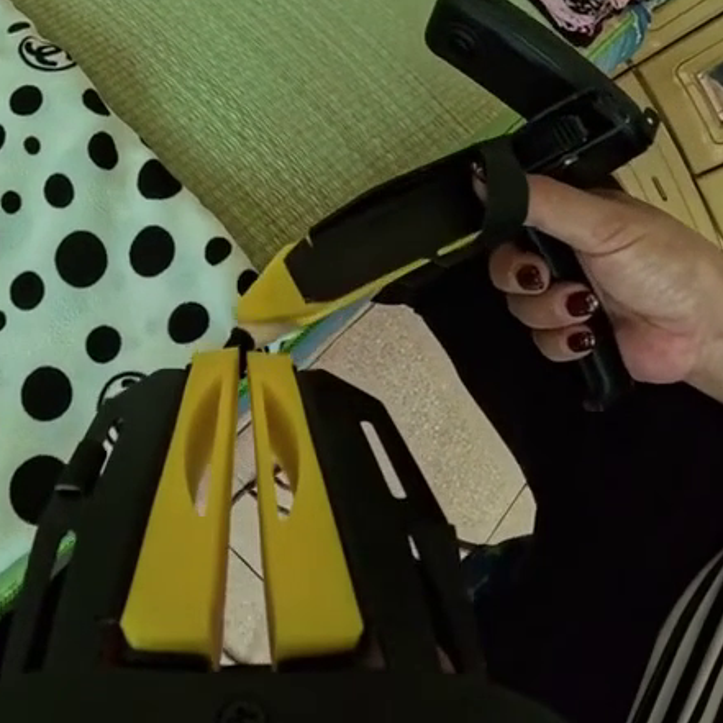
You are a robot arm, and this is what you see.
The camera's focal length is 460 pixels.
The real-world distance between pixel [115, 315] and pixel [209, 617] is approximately 17.9 cm.
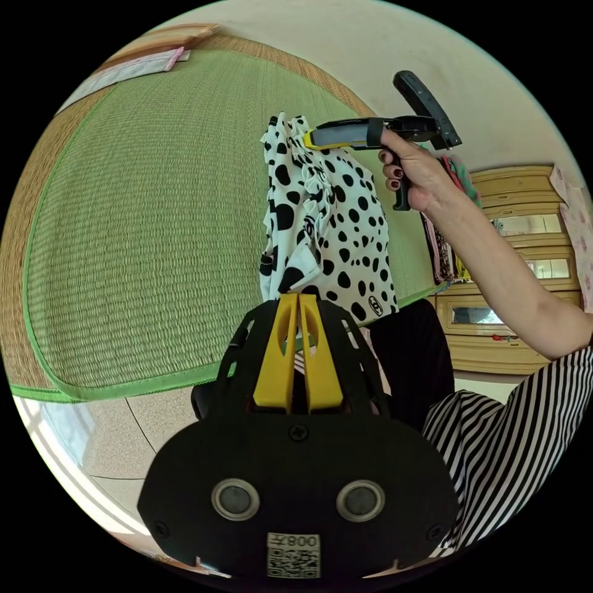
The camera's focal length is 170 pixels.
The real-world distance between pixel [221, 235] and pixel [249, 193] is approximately 7.4 cm.
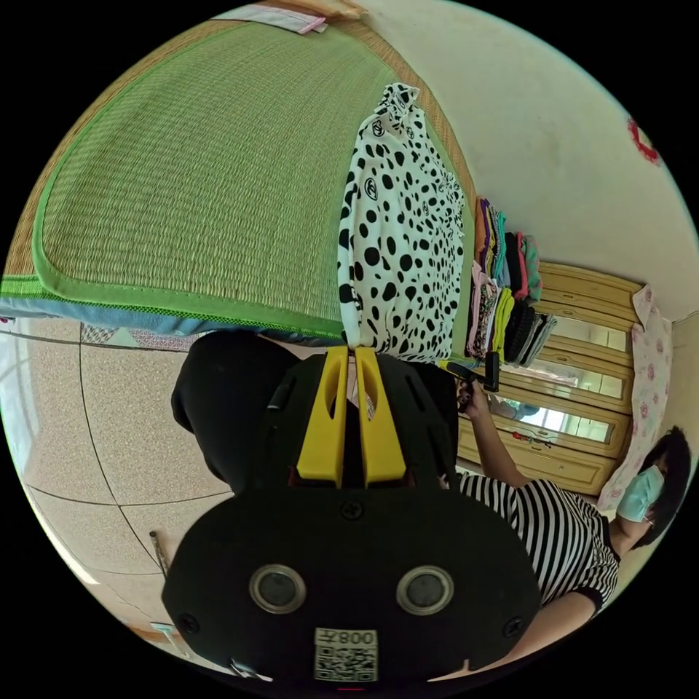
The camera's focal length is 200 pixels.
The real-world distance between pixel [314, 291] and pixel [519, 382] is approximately 190.9 cm.
